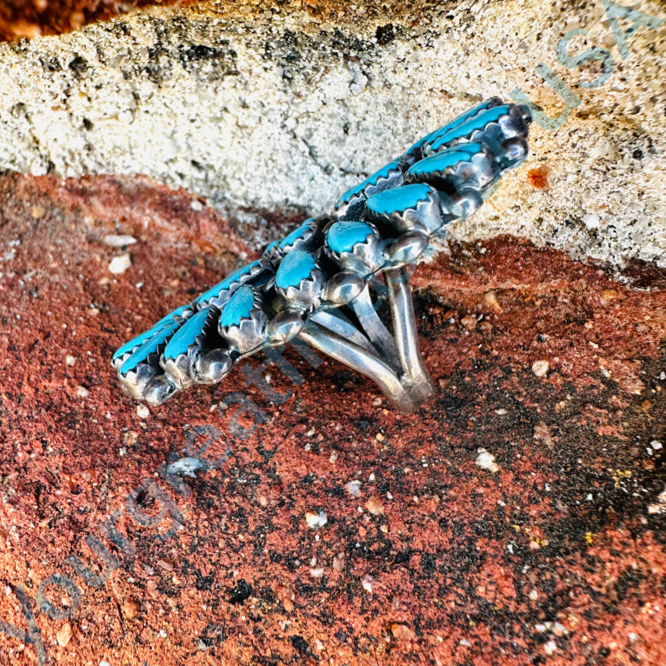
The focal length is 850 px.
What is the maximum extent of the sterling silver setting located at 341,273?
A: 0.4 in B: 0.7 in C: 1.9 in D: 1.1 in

C

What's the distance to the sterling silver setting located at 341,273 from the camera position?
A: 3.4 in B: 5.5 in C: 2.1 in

A

